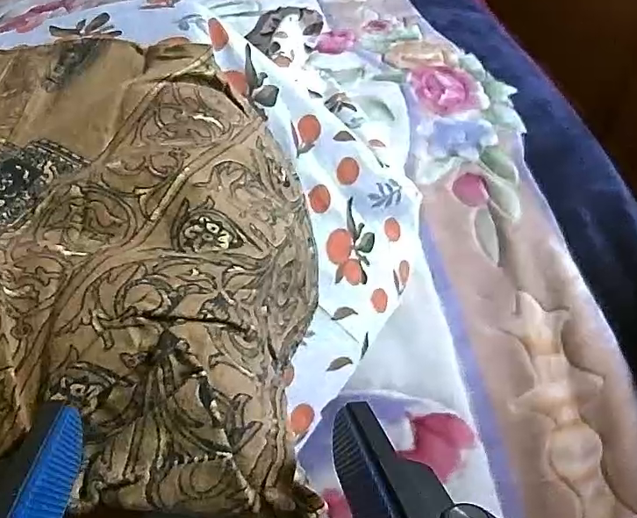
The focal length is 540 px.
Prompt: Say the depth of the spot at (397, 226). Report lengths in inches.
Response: 19.2 in

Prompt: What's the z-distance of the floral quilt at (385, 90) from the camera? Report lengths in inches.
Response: 27.4 in

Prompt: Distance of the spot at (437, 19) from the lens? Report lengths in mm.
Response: 837 mm

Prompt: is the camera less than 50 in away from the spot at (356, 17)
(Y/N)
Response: Y

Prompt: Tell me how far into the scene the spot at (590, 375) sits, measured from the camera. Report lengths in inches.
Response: 17.7 in

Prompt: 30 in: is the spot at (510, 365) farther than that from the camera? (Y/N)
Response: N

